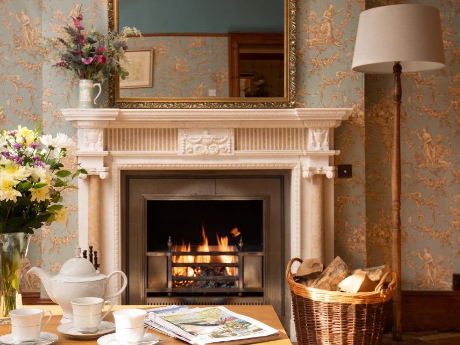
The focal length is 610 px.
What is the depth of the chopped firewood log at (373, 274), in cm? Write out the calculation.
Opposite edges: (352, 273), (389, 267)
Physical size ≈ 18.5 cm
Size in pixels = √((389 − 352)² + (273 − 267)²) = 37 px
Distance from the camera = focal length × physical size ÷ size in pixels = 610 × 18.5 ÷ 37 = 305.0 cm
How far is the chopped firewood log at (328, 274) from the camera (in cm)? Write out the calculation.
Opposite edges: (339, 256), (311, 287)
Physical size ≈ 20.7 cm
Size in pixels = √((339 − 311)² + (287 − 256)²) = 42 px
Distance from the camera = focal length × physical size ÷ size in pixels = 610 × 20.7 ÷ 42 = 300.6 cm
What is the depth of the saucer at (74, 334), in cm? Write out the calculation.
Opposite edges: (57, 330), (114, 329)
Physical size ≈ 15.7 cm
Size in pixels = √((114 − 57)² + (330 − 329)²) = 57 px
Distance from the camera = focal length × physical size ÷ size in pixels = 610 × 15.7 ÷ 57 = 168.0 cm
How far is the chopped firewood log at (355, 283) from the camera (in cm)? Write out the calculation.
Opposite edges: (339, 283), (377, 283)
Physical size ≈ 18.2 cm
Size in pixels = 377 − 339 = 38 px
Distance from the camera = focal length × physical size ÷ size in pixels = 610 × 18.2 ÷ 38 = 292.2 cm
